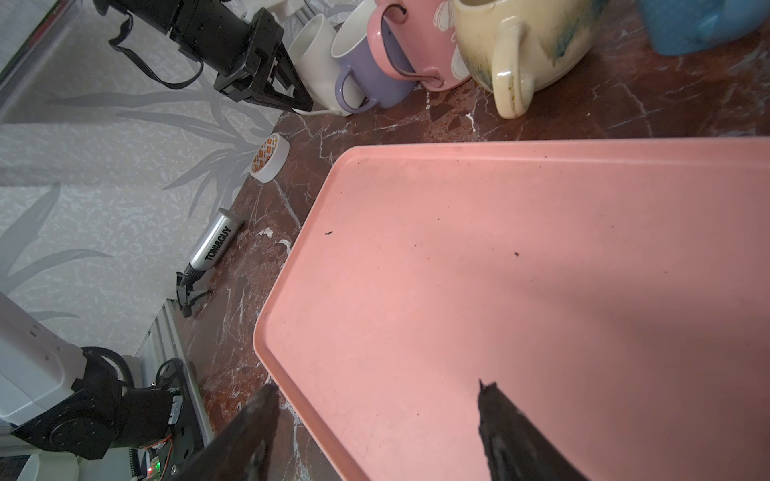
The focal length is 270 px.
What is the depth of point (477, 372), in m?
0.179
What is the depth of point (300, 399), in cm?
26.1
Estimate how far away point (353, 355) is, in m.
0.245
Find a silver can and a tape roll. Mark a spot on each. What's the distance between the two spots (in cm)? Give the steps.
Silver can: pixel (215, 243), depth ≈ 49.9 cm
Tape roll: pixel (270, 160), depth ≈ 49.8 cm
Gap across the image ≈ 17.5 cm
Depth gap = 49.9 - 49.8 = 0.1 cm
Total distance = √(gap across the image² + depth gap²) = √(17.5² + 0.1²) = 17.5 cm
